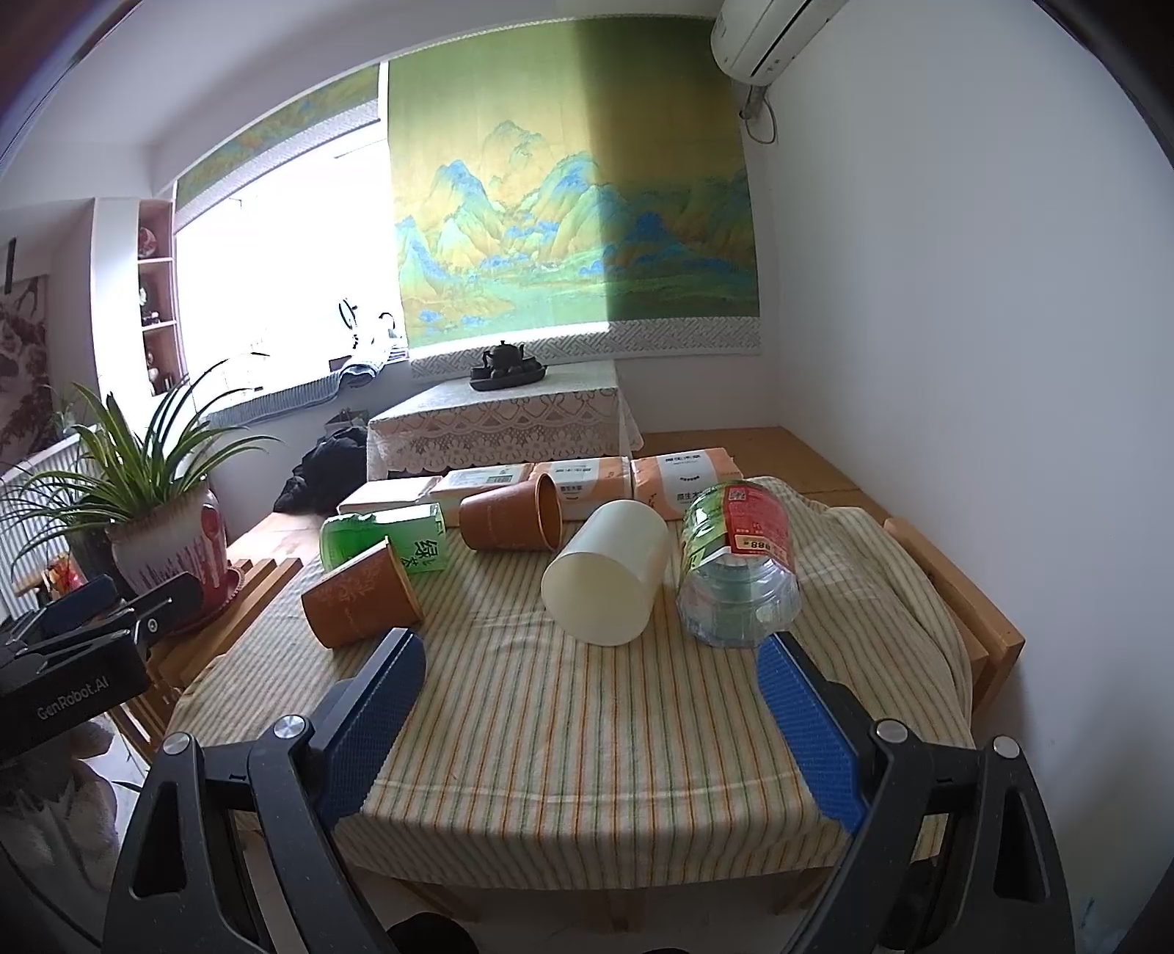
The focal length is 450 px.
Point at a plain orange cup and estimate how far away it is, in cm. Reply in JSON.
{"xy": [519, 514], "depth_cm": 39.9}
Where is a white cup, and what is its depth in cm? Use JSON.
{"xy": [601, 588], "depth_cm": 28.4}
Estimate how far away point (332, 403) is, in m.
1.80
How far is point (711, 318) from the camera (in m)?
1.65
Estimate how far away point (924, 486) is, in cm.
88.0
